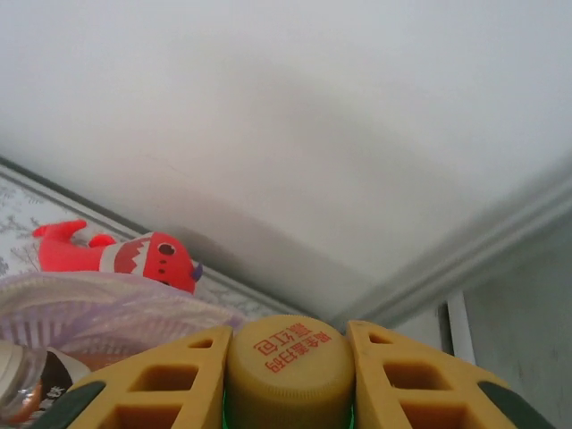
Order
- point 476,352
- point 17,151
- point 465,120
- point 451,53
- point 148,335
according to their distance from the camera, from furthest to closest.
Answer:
point 17,151
point 476,352
point 465,120
point 451,53
point 148,335

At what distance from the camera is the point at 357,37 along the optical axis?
0.336 metres

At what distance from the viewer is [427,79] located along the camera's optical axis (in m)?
0.347

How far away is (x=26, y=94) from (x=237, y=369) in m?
0.553

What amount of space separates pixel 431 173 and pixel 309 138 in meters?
0.150

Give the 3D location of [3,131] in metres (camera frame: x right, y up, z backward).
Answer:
(-0.424, 0.122, -0.522)

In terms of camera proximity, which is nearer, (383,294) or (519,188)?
(519,188)

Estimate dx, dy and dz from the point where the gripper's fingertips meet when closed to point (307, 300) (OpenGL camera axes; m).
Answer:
(0.036, -0.125, -0.552)

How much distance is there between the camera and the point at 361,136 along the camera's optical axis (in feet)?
1.327

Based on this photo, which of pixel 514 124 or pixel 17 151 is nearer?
pixel 514 124

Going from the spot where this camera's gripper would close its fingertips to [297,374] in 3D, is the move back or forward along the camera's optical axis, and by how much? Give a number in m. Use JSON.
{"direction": "back", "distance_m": 0.022}

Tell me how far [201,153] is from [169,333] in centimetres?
29.8

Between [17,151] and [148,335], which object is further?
[17,151]

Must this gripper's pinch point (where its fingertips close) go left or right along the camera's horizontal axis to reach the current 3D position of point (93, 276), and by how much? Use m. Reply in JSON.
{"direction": "left", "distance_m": 0.107}

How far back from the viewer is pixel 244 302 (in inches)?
22.57

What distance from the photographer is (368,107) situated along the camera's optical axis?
0.380 meters

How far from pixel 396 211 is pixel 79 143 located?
1.503ft

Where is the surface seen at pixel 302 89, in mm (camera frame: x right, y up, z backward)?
(17, 135, -382)

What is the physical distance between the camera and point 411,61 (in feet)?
1.114

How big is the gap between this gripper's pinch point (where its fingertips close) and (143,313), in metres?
0.148

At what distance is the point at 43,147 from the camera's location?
524 mm

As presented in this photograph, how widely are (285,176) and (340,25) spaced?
195mm

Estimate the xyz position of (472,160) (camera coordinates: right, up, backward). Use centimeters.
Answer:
(20.9, 6.0, -39.5)

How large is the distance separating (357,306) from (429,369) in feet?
1.847

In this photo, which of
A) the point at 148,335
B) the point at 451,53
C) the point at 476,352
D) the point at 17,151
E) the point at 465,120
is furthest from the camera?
the point at 17,151

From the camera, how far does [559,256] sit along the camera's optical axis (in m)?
0.394

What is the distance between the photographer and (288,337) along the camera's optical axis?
0.082 metres
